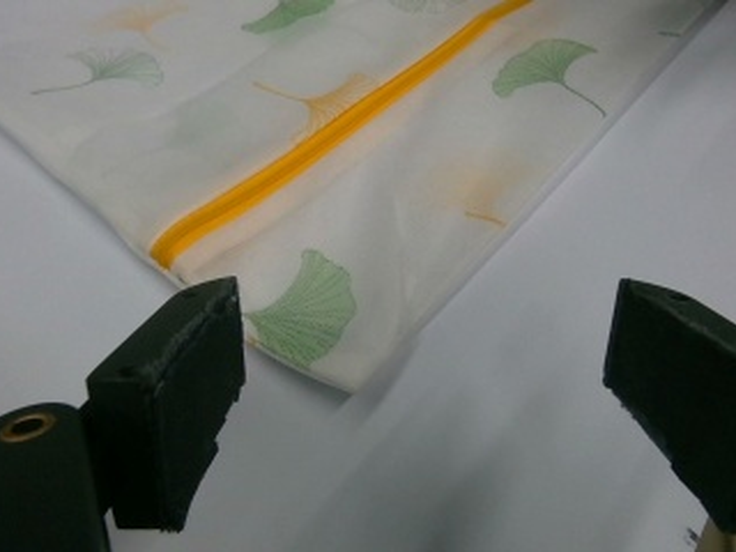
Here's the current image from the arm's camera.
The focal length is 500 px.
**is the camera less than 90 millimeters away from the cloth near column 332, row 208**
No

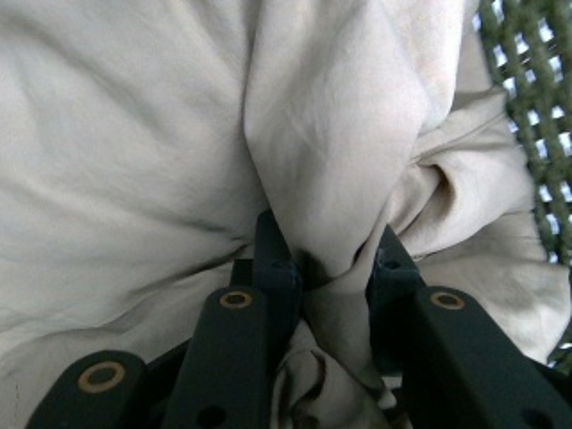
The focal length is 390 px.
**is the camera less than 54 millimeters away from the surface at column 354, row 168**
No

